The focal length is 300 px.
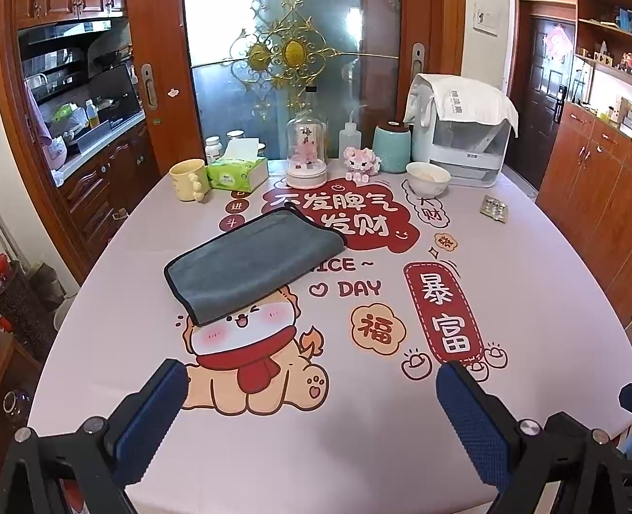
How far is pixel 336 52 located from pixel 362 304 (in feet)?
2.327

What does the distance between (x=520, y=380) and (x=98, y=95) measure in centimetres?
273.4

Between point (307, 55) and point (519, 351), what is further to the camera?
point (307, 55)

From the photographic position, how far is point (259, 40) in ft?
2.231

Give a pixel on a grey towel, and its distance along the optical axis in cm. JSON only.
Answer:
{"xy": [253, 263], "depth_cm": 51.2}

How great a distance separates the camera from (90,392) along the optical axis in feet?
1.041

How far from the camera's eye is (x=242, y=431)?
0.305m

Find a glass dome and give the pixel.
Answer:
[306, 154]

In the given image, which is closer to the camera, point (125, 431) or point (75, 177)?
point (125, 431)

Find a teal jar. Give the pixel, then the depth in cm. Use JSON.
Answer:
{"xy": [391, 147], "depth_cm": 75.9}

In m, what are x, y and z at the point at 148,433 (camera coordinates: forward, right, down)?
(0.069, -0.051, 0.053)

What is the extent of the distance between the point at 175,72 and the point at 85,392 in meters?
0.853

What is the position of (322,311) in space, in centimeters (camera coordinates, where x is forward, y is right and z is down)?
(44.5, 1.0, 8.3)

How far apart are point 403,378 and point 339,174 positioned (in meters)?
0.588

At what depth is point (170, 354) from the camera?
1.252 ft

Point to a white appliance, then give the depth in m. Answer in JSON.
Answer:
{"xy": [463, 135], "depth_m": 0.679}

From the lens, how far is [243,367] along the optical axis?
371 millimetres

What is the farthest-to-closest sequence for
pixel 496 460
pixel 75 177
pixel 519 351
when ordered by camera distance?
1. pixel 75 177
2. pixel 519 351
3. pixel 496 460

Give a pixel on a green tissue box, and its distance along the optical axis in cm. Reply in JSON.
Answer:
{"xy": [236, 173], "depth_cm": 69.5}

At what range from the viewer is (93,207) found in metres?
1.303

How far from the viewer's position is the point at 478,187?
777 mm

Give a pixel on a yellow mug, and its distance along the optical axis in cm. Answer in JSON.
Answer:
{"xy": [188, 180], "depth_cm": 65.7}

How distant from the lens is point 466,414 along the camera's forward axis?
0.262 ft
